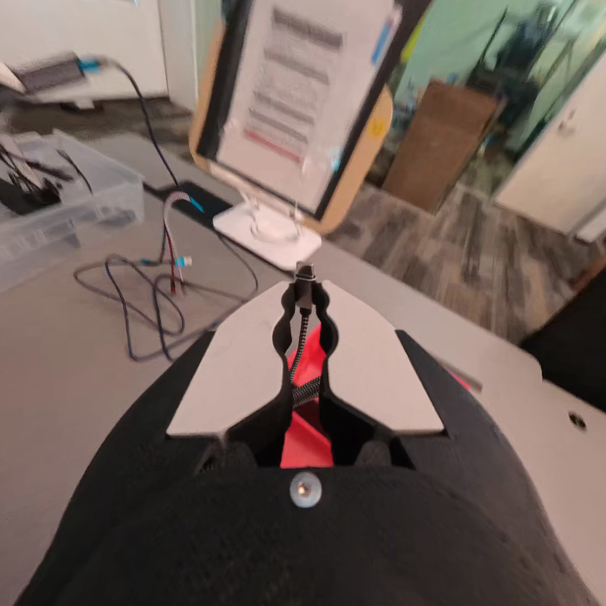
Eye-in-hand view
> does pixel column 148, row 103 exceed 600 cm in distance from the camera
no
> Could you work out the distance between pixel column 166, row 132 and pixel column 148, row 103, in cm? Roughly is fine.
71 cm
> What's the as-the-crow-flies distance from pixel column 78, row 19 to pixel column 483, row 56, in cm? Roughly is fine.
483 cm
